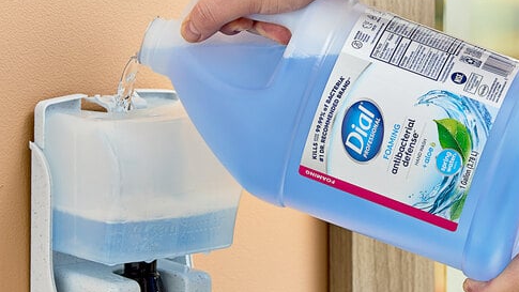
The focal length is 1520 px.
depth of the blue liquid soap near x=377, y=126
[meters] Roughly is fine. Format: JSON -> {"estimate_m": 1.02}
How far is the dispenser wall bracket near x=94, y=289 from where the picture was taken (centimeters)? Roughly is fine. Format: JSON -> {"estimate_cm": 108}
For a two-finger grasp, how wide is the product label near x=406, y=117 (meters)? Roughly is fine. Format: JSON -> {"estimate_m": 0.12}
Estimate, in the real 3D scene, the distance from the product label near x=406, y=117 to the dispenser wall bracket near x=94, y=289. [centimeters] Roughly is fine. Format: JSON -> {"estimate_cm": 26}
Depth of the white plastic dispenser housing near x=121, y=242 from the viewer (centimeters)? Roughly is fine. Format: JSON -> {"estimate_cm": 107}
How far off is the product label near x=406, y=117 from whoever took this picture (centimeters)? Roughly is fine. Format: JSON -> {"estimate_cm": 102}
